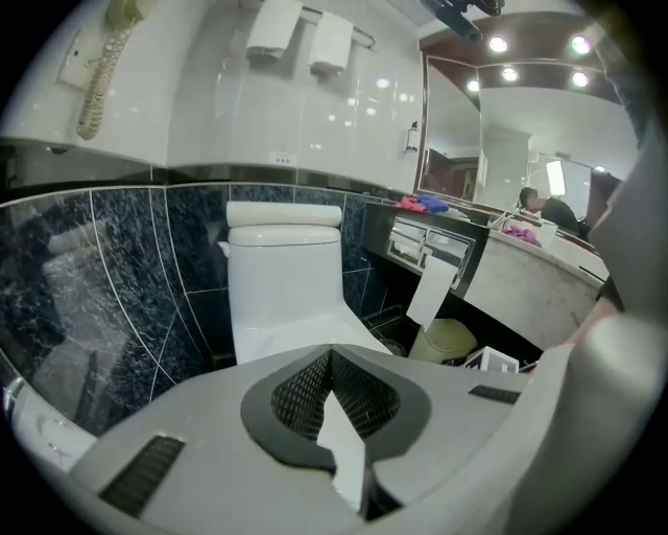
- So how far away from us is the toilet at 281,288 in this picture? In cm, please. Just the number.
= 46.0
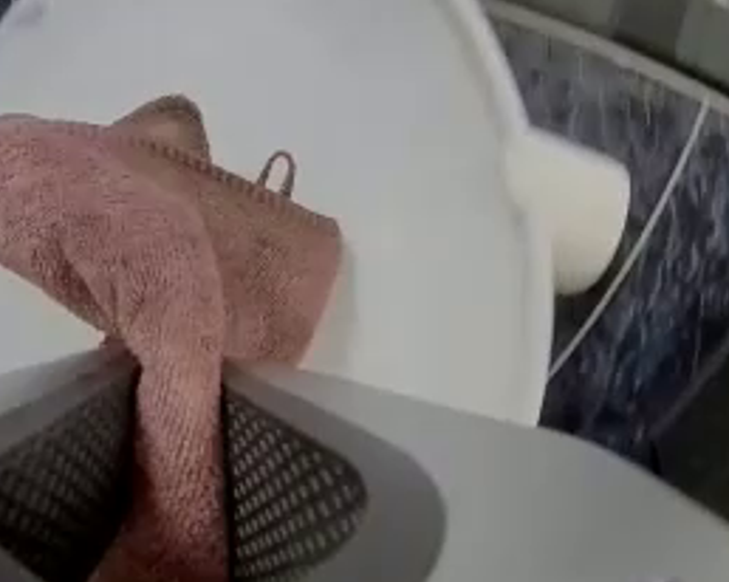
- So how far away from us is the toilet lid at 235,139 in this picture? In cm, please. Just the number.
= 15.3
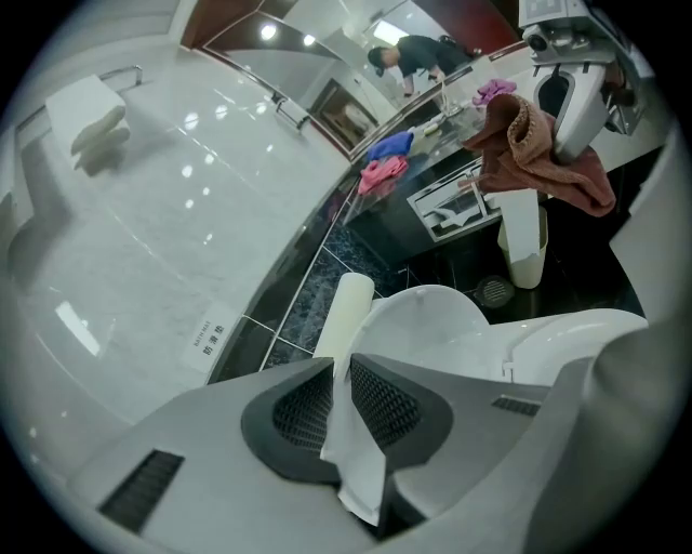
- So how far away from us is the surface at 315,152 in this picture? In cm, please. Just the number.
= 48.4
